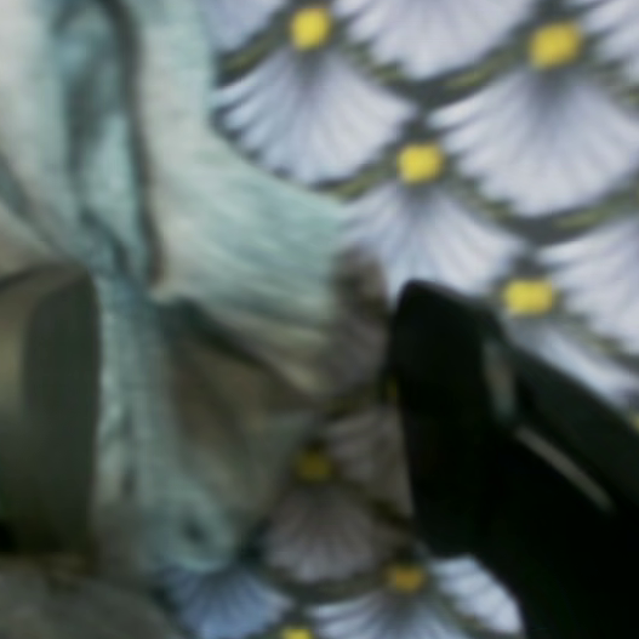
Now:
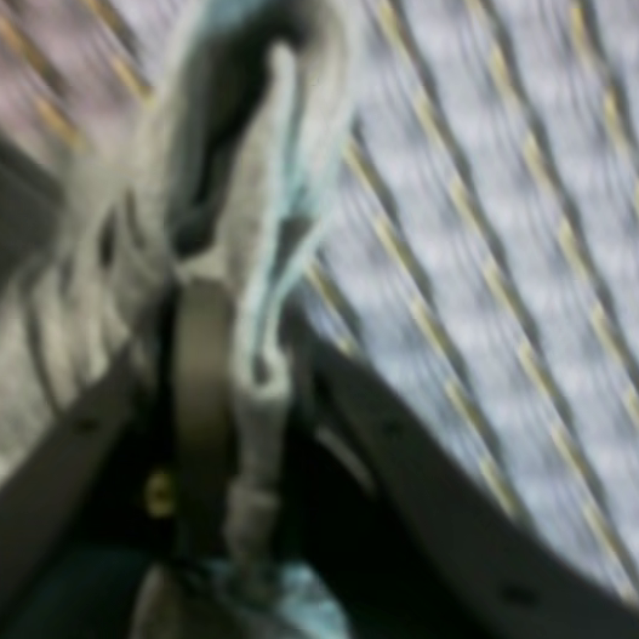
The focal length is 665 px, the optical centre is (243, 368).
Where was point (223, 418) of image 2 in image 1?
moved
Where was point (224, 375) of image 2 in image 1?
moved
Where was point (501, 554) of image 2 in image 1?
on the gripper
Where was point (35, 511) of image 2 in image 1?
on the gripper
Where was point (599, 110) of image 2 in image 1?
out of view
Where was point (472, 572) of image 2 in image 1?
on the gripper
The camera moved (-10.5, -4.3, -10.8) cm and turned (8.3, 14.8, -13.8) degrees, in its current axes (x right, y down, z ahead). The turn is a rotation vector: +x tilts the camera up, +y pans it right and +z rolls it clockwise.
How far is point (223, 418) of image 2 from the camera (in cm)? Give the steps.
Match in image 1: it moved, so can't triangulate
Depth by eye ≈ 9.5 cm
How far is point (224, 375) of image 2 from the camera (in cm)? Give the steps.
Match in image 1: it moved, so can't triangulate
Depth by eye ≈ 9.4 cm
